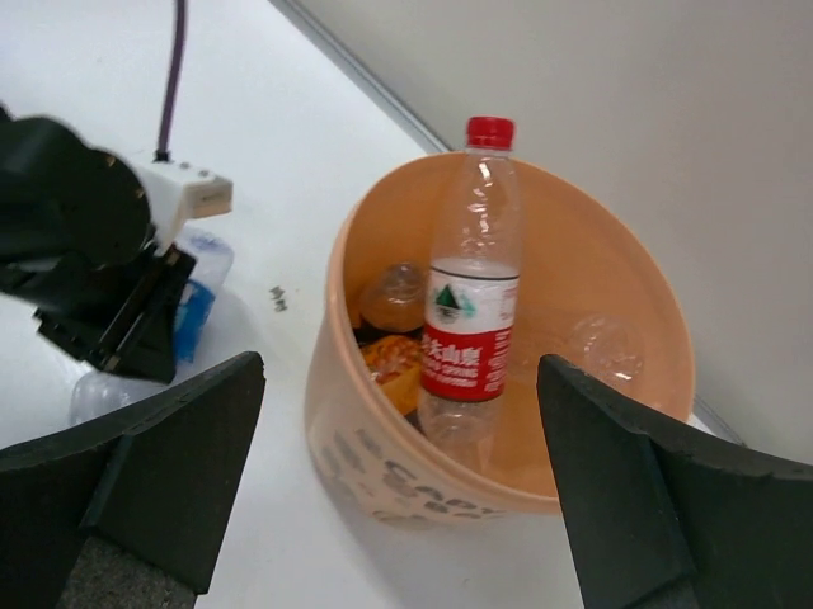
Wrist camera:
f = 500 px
If you compare the blue label at pixel (196,298) and the red label at pixel (464,364), the one nearest the gripper jaws is the red label.
The lateral correction needed for the bottle at pixel (473,282) is to the right.
Measured from the camera, the bottle at pixel (473,282) is 32.9 cm away.
